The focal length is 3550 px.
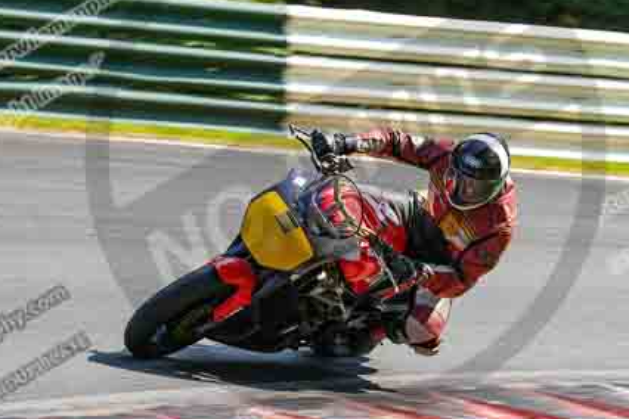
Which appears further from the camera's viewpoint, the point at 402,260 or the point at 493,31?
the point at 493,31

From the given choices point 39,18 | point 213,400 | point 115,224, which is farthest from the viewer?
point 39,18

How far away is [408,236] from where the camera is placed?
1736cm

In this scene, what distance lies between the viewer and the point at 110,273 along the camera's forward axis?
19.8 meters

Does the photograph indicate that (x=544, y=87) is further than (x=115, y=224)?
Yes

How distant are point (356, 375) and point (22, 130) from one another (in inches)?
338

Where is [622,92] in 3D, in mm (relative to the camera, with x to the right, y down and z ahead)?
(2568, -979, 29607)

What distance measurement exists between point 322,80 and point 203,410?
12.8m

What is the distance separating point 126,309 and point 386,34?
10306 mm

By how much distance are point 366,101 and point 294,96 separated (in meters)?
0.65

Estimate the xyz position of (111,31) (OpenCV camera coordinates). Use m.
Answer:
(-1.56, -1.37, 27.37)

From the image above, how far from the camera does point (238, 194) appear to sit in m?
24.3

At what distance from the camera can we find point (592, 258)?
2343cm

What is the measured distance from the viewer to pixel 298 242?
16.0 m

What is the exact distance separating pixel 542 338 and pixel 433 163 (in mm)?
2702

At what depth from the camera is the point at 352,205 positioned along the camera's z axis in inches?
645

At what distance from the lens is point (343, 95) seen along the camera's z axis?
2821 centimetres

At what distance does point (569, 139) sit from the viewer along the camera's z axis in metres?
29.1

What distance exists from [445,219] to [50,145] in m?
8.57

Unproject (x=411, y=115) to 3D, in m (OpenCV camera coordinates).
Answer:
(0.79, -0.76, 28.92)

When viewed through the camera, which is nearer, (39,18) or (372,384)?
(372,384)

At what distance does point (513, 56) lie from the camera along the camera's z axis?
29.2m

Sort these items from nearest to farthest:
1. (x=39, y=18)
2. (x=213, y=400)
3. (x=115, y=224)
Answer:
(x=213, y=400) → (x=115, y=224) → (x=39, y=18)
